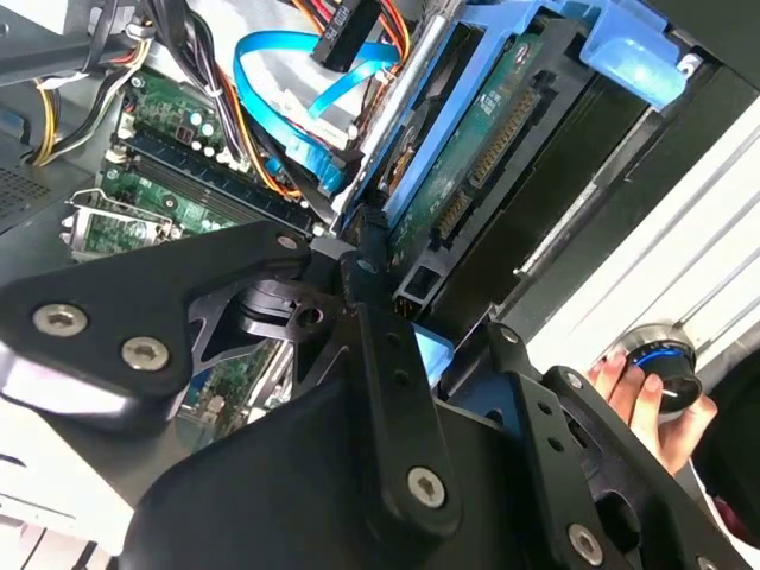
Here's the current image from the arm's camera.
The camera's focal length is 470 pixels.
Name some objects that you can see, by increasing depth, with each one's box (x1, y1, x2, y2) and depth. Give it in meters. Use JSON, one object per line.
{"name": "black cable connector", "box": [311, 0, 381, 72], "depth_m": 0.142}
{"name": "green motherboard", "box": [125, 71, 226, 152], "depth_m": 0.320}
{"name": "black RAM slot", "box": [121, 131, 319, 234], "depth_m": 0.324}
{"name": "black RAM slot", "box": [128, 154, 264, 224], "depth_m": 0.325}
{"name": "green motherboard", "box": [72, 165, 236, 259], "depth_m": 0.351}
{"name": "green motherboard", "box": [180, 340, 281, 439], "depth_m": 0.434}

